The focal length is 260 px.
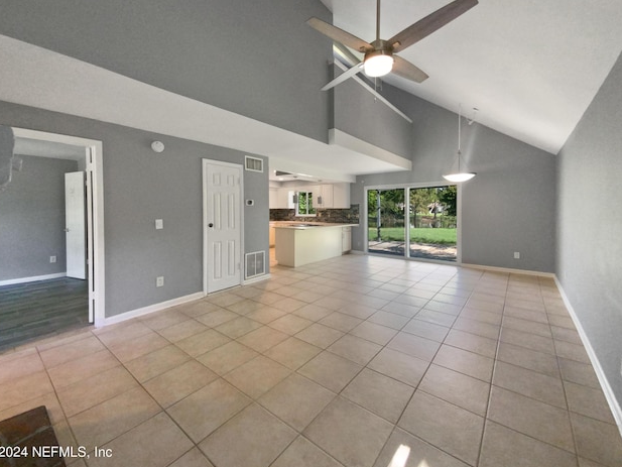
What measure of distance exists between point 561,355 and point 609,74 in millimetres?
2376

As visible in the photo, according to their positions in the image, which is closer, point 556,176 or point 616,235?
point 616,235

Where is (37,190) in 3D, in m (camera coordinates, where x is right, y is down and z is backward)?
(-5.08, -0.81, -4.85)

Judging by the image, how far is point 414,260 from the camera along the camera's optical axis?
684cm

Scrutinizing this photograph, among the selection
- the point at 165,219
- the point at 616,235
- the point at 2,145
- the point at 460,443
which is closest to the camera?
the point at 2,145

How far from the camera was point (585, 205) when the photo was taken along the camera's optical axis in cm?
279

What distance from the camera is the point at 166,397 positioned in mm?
1871

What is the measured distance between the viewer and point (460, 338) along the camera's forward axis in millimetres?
2745

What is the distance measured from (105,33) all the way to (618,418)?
435cm

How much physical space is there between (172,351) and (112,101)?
2.42m

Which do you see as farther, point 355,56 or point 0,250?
point 355,56

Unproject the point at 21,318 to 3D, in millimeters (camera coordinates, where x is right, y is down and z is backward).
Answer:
(-3470, 1011, -3138)

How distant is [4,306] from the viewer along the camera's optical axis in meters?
3.51

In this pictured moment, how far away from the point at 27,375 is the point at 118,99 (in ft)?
8.07

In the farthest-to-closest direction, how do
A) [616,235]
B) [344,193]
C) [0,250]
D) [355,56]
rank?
1. [344,193]
2. [355,56]
3. [0,250]
4. [616,235]

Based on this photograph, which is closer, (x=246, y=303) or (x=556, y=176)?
(x=246, y=303)

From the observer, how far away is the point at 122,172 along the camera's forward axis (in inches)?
122

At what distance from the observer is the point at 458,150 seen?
6057 millimetres

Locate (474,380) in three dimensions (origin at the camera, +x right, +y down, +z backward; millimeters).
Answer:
(1273, 1148, -2073)

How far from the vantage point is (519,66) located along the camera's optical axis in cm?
254

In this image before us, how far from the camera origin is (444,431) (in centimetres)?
160

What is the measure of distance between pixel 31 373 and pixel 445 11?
415 centimetres

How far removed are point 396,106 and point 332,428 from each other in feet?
24.9
